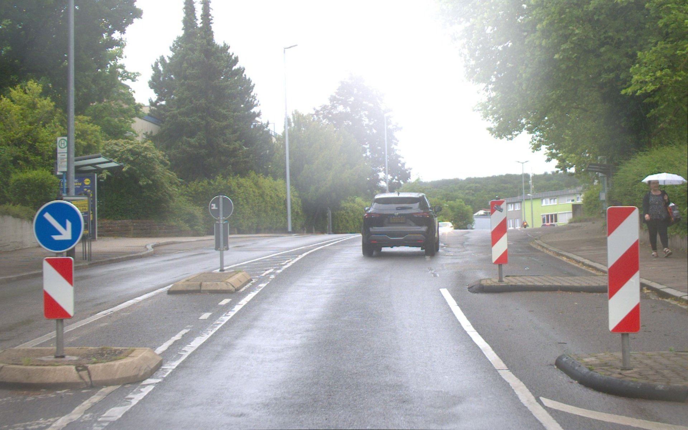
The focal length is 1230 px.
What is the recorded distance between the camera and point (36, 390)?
32.7ft

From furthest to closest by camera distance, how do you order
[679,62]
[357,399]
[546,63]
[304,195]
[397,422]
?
[304,195] → [546,63] → [679,62] → [357,399] → [397,422]

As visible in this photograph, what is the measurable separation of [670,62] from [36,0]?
55.1ft

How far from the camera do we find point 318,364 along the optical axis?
11.1 m

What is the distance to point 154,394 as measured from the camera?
9.47 metres

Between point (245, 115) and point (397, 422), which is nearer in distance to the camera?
point (397, 422)

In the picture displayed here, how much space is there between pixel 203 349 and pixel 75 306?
230 cm

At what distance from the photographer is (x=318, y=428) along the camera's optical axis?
8137mm

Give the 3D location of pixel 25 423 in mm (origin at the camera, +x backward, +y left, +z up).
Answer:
(-8142, 2100, -1400)

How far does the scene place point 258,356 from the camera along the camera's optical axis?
1165 centimetres

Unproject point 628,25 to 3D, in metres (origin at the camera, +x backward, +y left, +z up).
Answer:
(-39.55, -9.24, 5.91)

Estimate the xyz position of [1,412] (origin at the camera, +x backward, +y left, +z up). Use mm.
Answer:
(-10025, 2778, -1641)

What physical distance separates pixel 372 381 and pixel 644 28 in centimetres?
3059

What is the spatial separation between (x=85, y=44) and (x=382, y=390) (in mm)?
24474

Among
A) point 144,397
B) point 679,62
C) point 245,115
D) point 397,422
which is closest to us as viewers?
point 397,422

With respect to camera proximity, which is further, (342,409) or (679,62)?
(679,62)

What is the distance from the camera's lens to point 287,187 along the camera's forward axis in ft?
243

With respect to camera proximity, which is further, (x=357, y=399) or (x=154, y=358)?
(x=154, y=358)

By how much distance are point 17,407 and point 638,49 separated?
3132 centimetres

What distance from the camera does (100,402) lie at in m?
9.90

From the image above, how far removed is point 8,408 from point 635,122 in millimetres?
33991

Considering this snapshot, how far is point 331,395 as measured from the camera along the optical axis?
9433 mm

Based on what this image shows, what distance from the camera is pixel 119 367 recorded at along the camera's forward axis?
10.0 m
